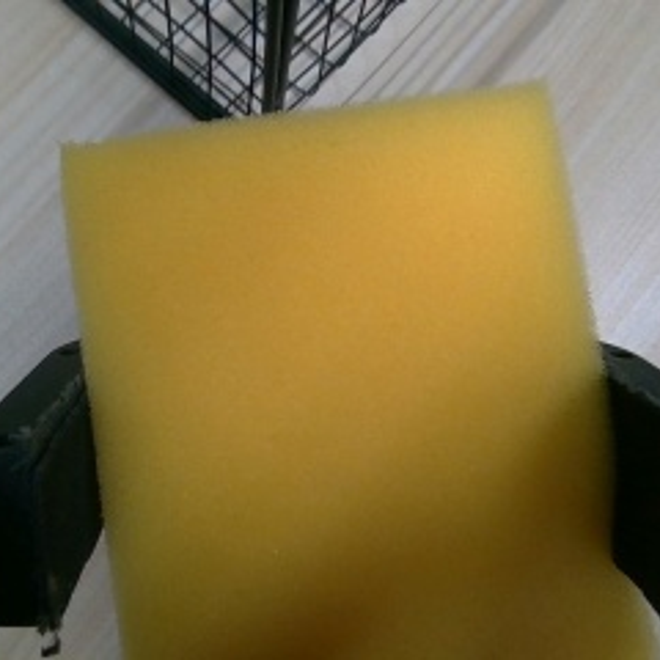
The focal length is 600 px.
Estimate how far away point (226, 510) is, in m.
0.07
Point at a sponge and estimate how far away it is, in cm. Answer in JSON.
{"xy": [342, 356], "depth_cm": 7.5}
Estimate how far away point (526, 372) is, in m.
0.08
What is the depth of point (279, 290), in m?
0.07
